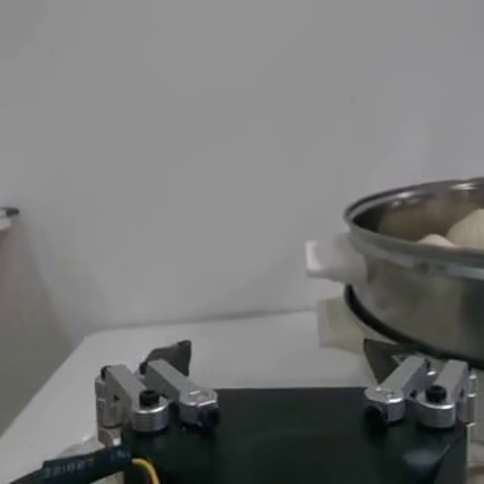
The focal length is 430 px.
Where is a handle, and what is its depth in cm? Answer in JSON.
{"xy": [336, 262], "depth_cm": 32.9}
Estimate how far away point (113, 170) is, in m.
0.661
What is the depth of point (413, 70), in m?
0.614
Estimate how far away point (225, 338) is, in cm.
64.6
